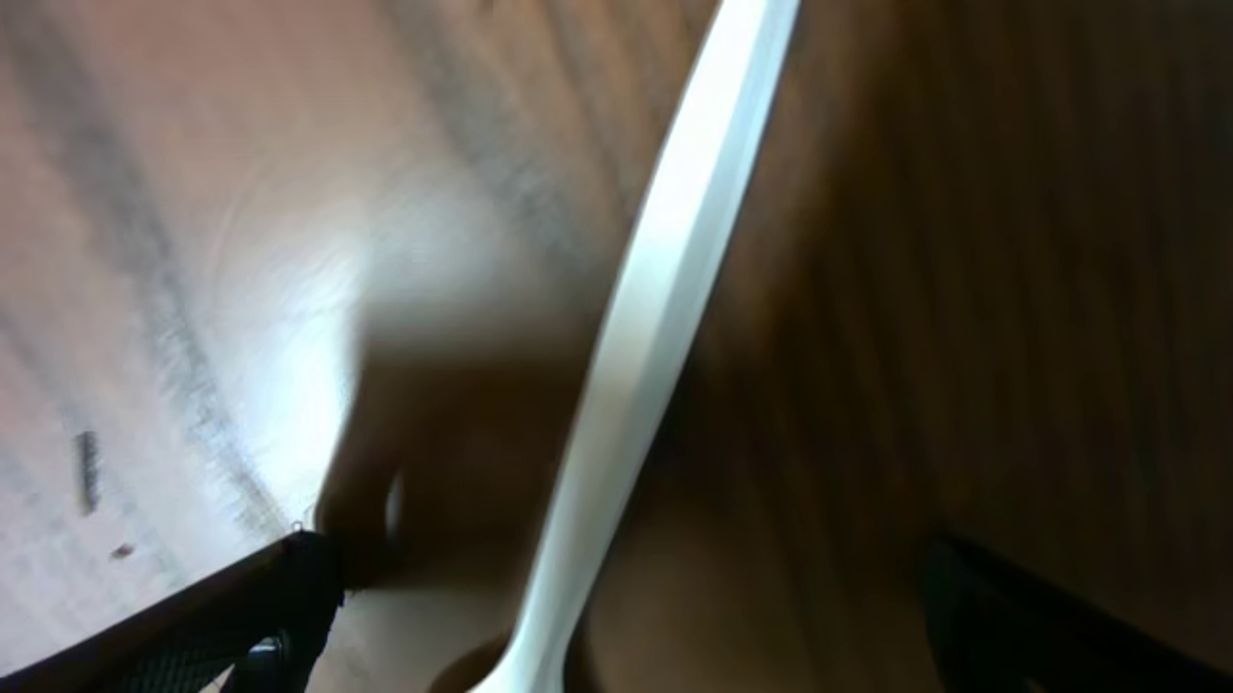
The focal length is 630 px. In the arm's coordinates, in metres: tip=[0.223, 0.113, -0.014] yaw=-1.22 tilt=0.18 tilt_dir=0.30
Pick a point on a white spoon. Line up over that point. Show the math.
White spoon: pixel (682, 230)
Where the gripper would land: (614, 562)
Error right in the image ≈ 0.008 m
Error up in the image ≈ 0.050 m
Image right, in the arm's axes = (cos(yaw), sin(yaw)) = (cos(-1.22), sin(-1.22)) = (0.344, -0.939)
Image up, in the arm's axes = (-sin(yaw), cos(yaw)) = (0.939, 0.344)
Move = error right × image right + error up × image up = 0.008 × (0.344, -0.939) + 0.050 × (0.939, 0.344) = (0.050, 0.010) m
New position = tip + move = (0.223, 0.113) + (0.050, 0.010) = (0.273, 0.123) m
Length of the move = √(0.050² + 0.010²) = 0.051 m
Lined up already (within 0.02 m)? 0.051 ≥ 0.02, so no
